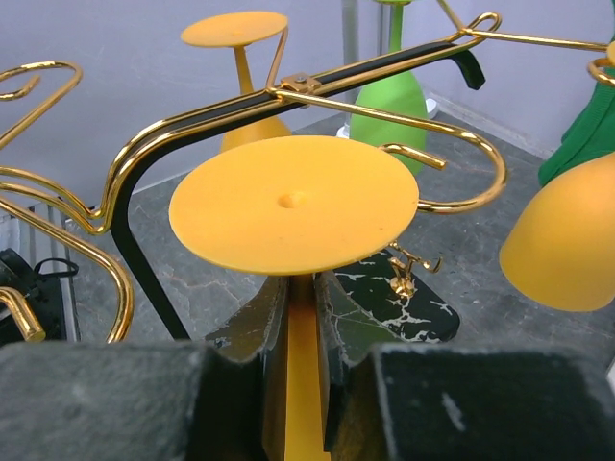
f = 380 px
### Please identify which of the spot at pixel <325, 123> and the spot at pixel <153, 244> is nearest the camera.
spot at pixel <153, 244>

### Please identify which of the spot at pixel <527, 173> and the spot at pixel <49, 284> is nearest the camera.
spot at pixel <49, 284>

### Please identify which of the spot at pixel <213, 274> and the spot at pixel <442, 74> is nearest the camera.
spot at pixel <213, 274>

### What is the distance between the camera and the spot at pixel <496, 133>? Answer in meters. Leave out the unit.
0.653

### what's the real distance the spot at pixel <527, 173> to the spot at pixel <153, 244>
Answer in meters. Leave out the unit.
0.573

### I'd like to know the distance between the spot at pixel <49, 284> and the spot at pixel <496, 133>. Answer in meters. Leave out the unit.
0.732

### how far away is the spot at pixel <213, 274> from the spot at pixel <325, 123>
Answer in meters. Leave out the unit.
0.410

